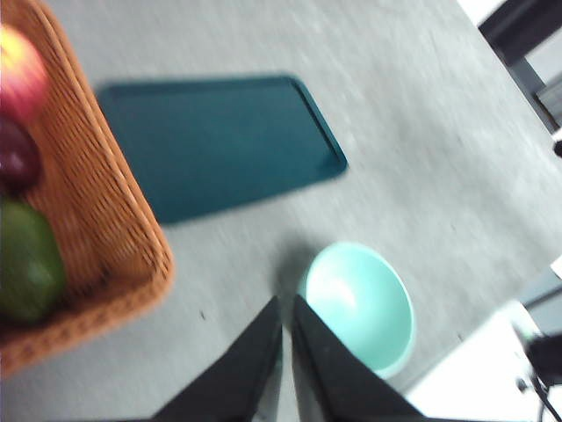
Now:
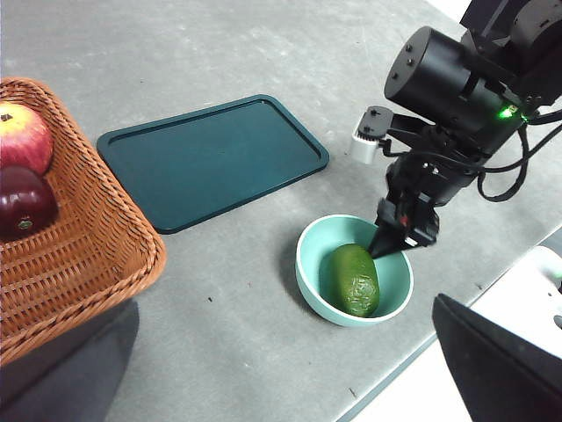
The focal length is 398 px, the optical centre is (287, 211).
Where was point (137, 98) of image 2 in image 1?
[149, 43]
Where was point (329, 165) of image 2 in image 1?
[345, 175]
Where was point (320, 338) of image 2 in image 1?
hidden
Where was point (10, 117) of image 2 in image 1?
[3, 51]
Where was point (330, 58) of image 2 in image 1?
[362, 46]
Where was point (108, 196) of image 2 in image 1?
[112, 180]
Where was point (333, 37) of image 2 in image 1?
[368, 21]
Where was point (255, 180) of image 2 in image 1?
[269, 178]
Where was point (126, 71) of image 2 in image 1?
[141, 3]
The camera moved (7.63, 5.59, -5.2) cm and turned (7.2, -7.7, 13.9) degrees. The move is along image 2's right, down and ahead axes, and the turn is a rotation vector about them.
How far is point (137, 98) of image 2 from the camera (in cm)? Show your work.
Match in image 1: (149, 43)
Lens distortion: small
With the camera's turn undone = (149, 43) rotated by (-7.2, 7.7, -13.9) degrees = (183, 133)
Disparity in x = 183 − 137 = 46 px
Pixels from centre = 183 − 287 = -104 px
Depth = (focal length × move right − pixels from centre × move ahead) / disparity = (398 × 7.63 − (-104) × (-5.2)) / 46 = (3036.74 − 540.8) / 46 = 2495.94 / 46 = 54.3 cm
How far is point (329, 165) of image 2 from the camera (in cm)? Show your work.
Match in image 1: (345, 175)
Lens distortion: small
With the camera's turn undone = (345, 175) rotated by (-7.2, 7.7, -13.9) degrees = (395, 205)
Disparity in x = 395 − 329 = 66 px
Pixels from centre = 395 − 287 = 108 px
Depth = (focal length × move right − pixels from centre × move ahead) / disparity = (398 × 7.63 − 108 × (-5.2)) / 66 = (3036.74 − (-561.6)) / 66 = 3598.34 / 66 = 54.5 cm
